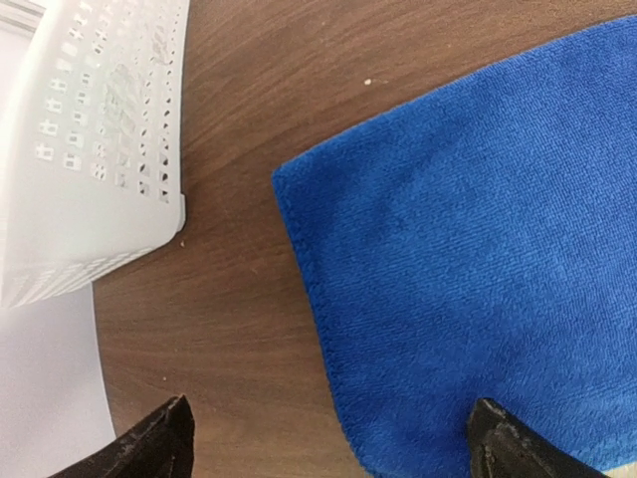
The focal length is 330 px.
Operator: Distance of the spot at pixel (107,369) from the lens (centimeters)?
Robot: That's 22.9 centimeters.
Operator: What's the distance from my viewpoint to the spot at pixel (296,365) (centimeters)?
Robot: Looks like 13.5 centimeters.
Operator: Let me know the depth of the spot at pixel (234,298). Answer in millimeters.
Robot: Estimated at 155 millimeters.
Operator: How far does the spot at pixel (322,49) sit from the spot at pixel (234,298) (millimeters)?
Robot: Roughly 128 millimeters.
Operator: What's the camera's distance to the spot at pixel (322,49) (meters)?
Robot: Looks like 0.142 meters.
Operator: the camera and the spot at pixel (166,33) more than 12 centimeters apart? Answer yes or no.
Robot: Yes
